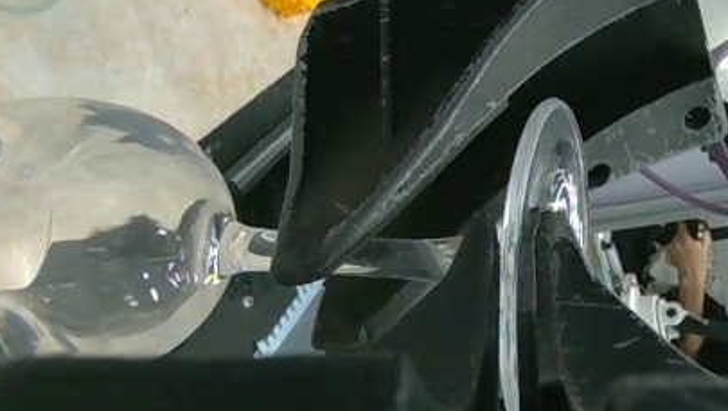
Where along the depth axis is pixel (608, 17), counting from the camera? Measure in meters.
approximately 0.183 meters
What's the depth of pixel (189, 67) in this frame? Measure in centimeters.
approximately 60.8 centimeters
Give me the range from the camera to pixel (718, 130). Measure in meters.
approximately 0.206 meters
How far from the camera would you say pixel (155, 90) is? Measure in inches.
approximately 22.7 inches
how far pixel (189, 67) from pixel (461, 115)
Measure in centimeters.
approximately 46.9 centimeters
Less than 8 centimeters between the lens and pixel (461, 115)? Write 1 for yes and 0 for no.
0
